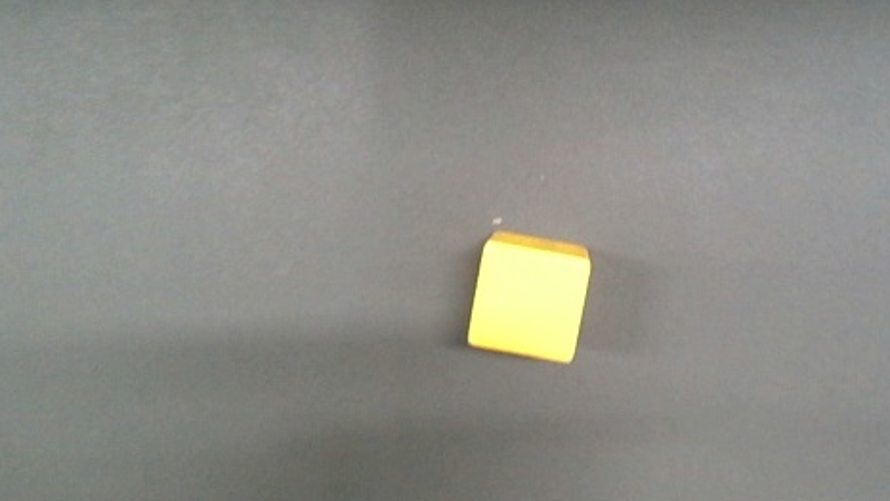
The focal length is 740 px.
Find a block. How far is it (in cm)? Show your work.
Pixel: (529, 293)
Endpoints: (478, 287), (583, 306)
Apparent span = sqrt((583 - 478)**2 + (306 - 287)**2) = 107 px
True span ~ 4.9 cm
Depth = focal length * true span / apparent span = 740 * 4.9 / 107 = 33.9 cm
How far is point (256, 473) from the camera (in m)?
0.410
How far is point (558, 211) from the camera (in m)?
0.383
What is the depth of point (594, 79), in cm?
37.2
